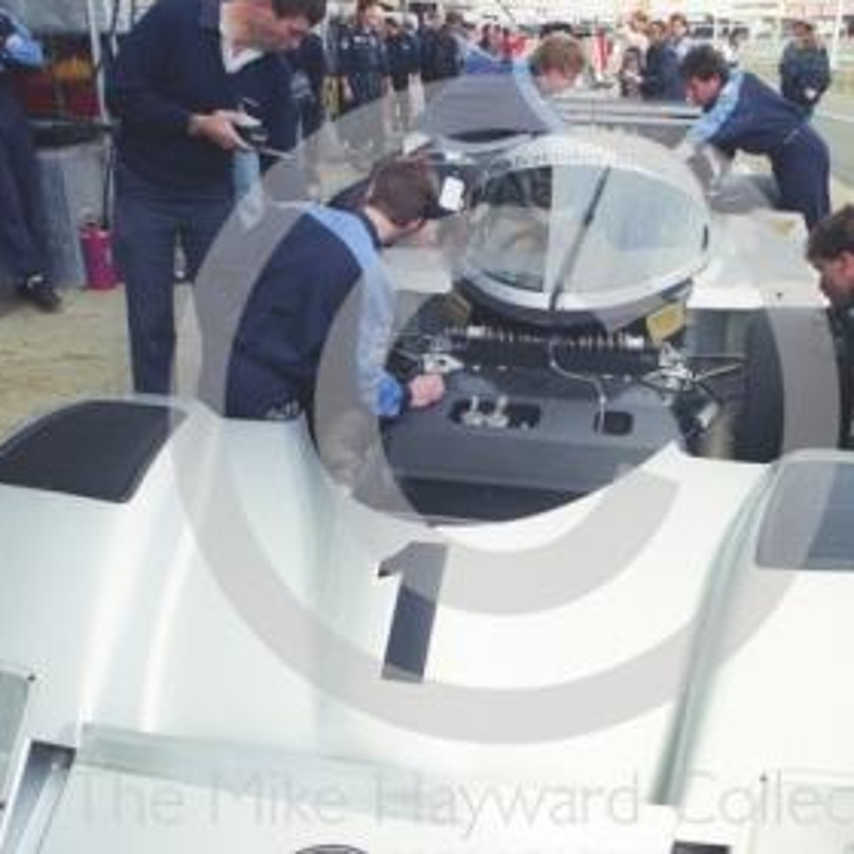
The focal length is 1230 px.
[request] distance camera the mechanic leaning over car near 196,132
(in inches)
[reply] 171.2 in
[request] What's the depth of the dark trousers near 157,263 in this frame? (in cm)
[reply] 455.4 cm
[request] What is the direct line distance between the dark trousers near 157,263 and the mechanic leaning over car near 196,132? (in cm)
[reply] 51.4 cm
